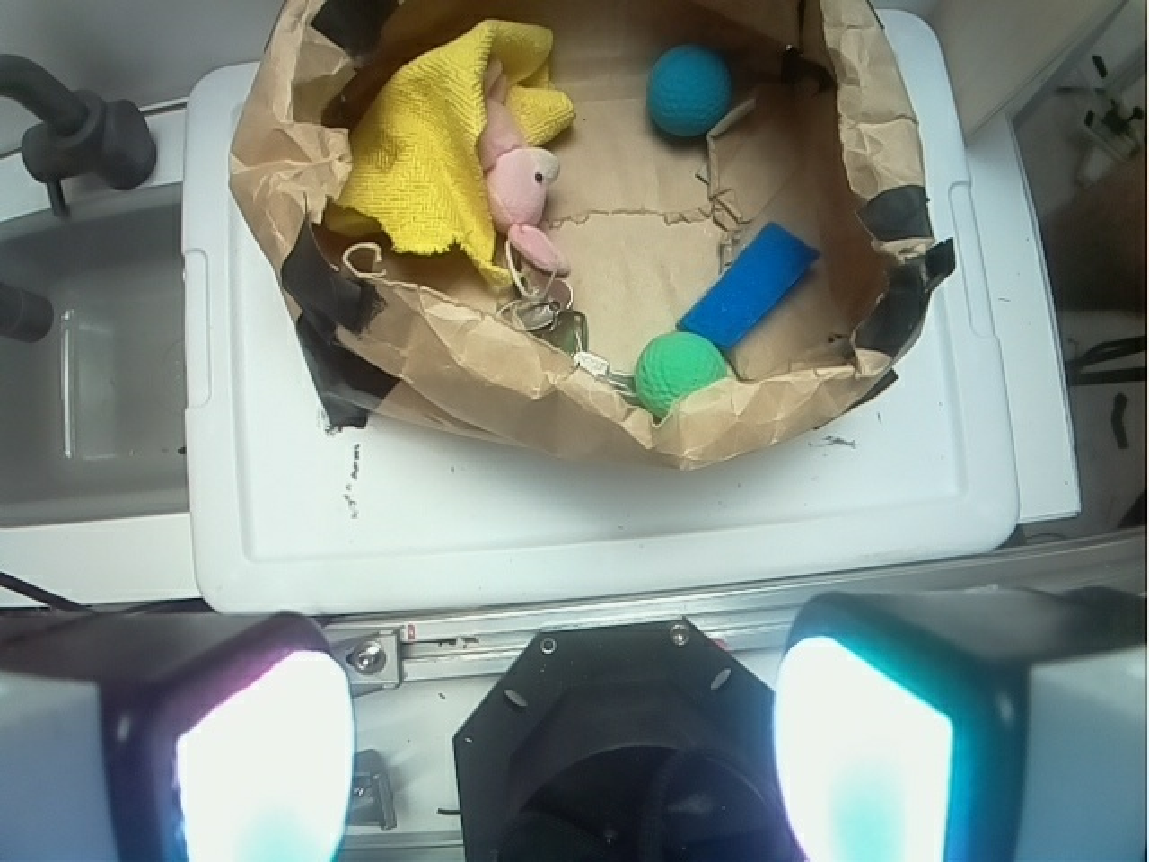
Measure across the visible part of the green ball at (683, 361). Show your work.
Actual size: about 4.0 cm
Edges: (634, 394), (711, 344)
Size in the image = sqrt((711 - 634)^2 + (394 - 344)^2) = 92 px
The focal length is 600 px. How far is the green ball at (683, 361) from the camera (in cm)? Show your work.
Depth = focal length * actual size / size in the image = 600 * 4.0 / 92 = 26.1 cm
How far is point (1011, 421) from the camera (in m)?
0.28
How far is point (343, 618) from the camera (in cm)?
28.5
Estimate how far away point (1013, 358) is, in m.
0.29
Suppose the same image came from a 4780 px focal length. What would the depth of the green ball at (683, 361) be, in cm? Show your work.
Depth = focal length * actual size / size in the image = 4780 * 4.0 / 92 = 207.8 cm
